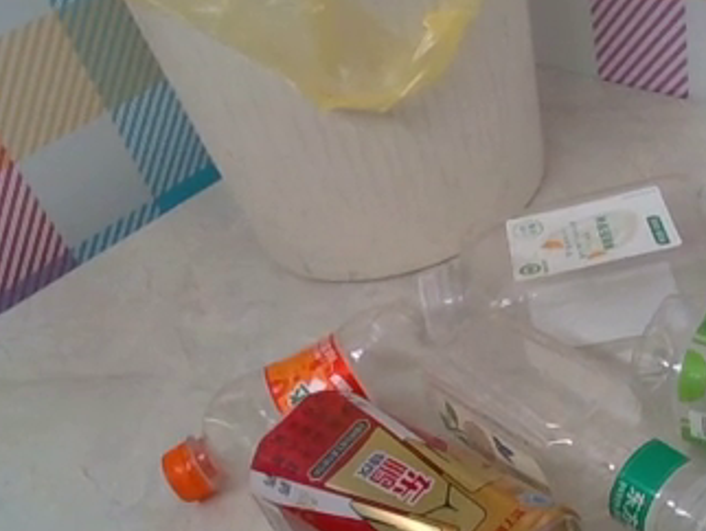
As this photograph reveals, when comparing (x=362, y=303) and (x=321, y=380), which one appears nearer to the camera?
(x=321, y=380)

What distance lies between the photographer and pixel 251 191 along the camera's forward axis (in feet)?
1.846

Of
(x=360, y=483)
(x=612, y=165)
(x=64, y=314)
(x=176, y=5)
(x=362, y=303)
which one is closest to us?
(x=360, y=483)

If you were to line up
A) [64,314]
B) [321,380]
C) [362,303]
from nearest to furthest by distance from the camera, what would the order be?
[321,380], [362,303], [64,314]

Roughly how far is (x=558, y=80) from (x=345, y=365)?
404mm

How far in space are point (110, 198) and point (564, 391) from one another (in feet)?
1.666

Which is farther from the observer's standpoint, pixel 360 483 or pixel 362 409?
pixel 362 409

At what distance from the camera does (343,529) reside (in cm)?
34.2

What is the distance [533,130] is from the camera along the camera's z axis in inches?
22.30

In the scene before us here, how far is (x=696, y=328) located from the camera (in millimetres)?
371

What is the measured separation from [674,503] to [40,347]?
0.473 meters

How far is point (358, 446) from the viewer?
0.362m

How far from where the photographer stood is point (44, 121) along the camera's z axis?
734mm

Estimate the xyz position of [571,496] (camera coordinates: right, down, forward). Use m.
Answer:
(0.093, 0.098, 0.351)

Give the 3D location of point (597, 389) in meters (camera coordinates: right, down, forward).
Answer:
(0.117, 0.059, 0.401)

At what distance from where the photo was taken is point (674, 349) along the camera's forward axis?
14.49 inches

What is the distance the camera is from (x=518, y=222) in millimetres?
485

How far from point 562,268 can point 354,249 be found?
0.158 meters

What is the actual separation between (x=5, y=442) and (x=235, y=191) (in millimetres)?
216

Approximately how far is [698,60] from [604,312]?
277 mm

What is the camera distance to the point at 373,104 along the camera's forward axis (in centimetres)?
47.3

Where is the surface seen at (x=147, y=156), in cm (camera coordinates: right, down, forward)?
(-17.9, -9.3, 79.4)

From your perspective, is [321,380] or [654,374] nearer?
[654,374]
